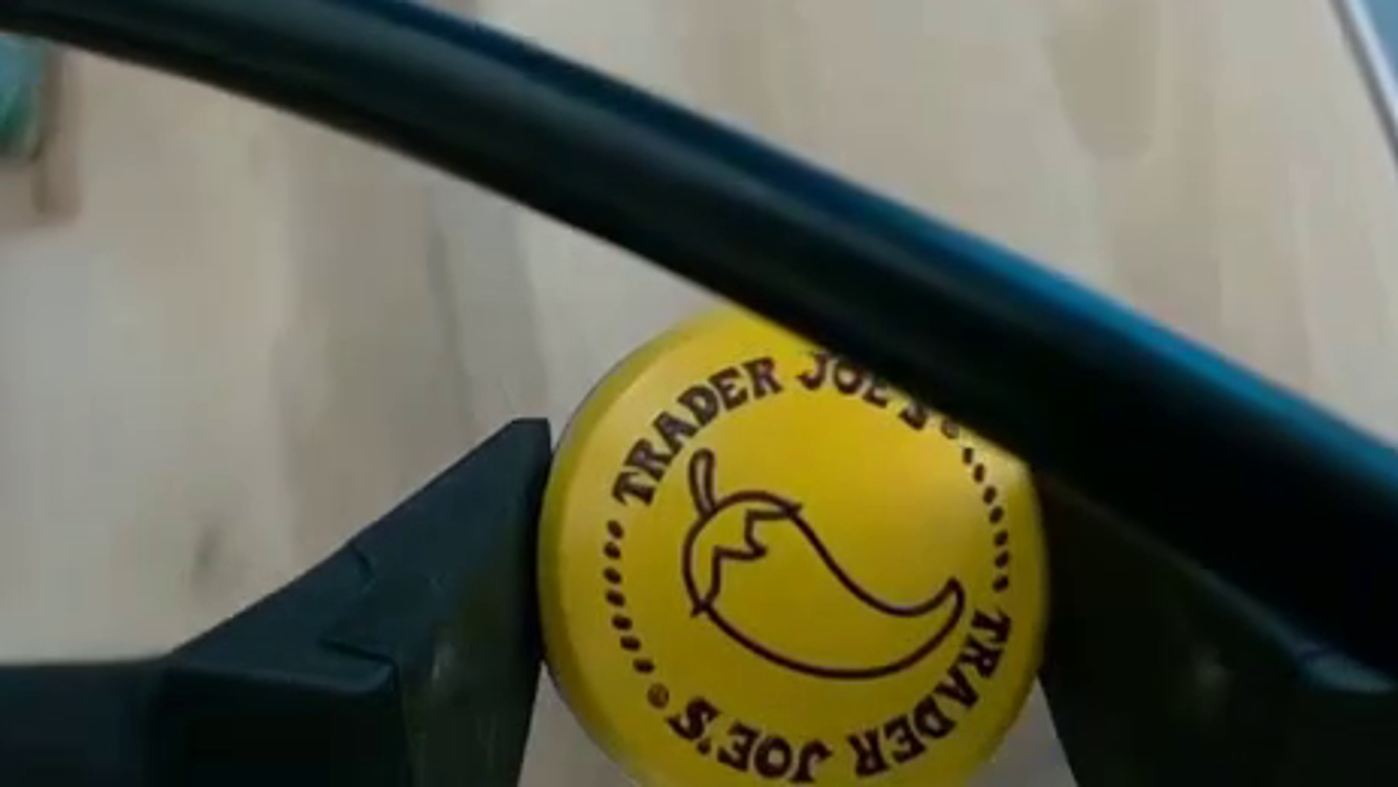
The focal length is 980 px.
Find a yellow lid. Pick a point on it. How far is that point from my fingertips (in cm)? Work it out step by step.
Where the fingertips would meet: pixel (778, 461), depth ≈ 10.9 cm
Yellow lid: pixel (794, 543), depth ≈ 8.2 cm
Forward = object depth - fingertip depth = 8.2 - 10.9 = -2.7 cm
Right of the fingertips ≈ -0.1 cm
Down from the fingertips ≈ 0.2 cm
Distance = √(forward² + right² + down²) = √((-2.7)² + (-0.1)² + 0.2²) = 2.7 cm
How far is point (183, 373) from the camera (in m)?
0.250
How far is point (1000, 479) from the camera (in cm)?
8.5
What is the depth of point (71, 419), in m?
0.246
